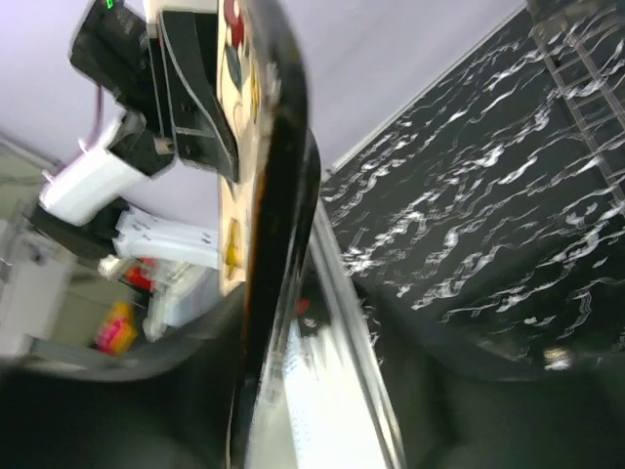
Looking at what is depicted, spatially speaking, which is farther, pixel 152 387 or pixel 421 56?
pixel 421 56

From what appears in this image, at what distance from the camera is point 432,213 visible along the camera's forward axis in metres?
0.60

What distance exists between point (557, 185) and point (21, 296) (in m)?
2.55

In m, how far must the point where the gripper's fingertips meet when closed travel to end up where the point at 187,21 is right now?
0.20

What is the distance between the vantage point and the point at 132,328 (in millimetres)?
2452

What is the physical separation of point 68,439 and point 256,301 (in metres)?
0.04

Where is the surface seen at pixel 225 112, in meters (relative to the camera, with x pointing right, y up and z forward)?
(-0.057, 0.079, 0.240)

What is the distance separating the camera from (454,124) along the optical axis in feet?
2.13

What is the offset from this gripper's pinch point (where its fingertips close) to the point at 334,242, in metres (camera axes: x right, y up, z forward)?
(0.036, 0.012, 0.567)

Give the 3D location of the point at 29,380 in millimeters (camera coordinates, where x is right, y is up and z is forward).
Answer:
(-31, -16, 41)

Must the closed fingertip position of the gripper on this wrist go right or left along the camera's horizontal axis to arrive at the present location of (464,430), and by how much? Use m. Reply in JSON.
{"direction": "right", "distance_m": 0.028}

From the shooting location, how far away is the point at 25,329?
6.673ft

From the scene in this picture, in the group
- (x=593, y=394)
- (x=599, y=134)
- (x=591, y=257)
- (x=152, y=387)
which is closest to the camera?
(x=593, y=394)

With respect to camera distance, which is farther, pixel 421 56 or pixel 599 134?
pixel 421 56

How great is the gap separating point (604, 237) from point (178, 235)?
1.863 ft

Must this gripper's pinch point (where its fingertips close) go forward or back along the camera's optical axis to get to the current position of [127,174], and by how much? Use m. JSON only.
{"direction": "forward", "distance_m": 0.281}

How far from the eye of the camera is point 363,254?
25.72 inches

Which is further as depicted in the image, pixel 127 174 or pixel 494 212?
pixel 494 212

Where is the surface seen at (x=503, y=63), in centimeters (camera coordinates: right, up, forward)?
(31.6, 29.6, 63.9)

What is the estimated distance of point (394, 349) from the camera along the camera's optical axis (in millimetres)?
127

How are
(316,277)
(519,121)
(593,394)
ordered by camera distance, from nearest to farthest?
(593,394) < (519,121) < (316,277)

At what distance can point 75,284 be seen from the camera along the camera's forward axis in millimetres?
2867

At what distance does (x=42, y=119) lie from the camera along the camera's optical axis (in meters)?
0.71

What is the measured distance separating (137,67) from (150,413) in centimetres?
33.4

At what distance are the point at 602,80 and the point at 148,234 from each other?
0.67 metres

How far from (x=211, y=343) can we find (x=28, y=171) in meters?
0.88

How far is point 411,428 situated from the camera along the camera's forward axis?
4.11 inches
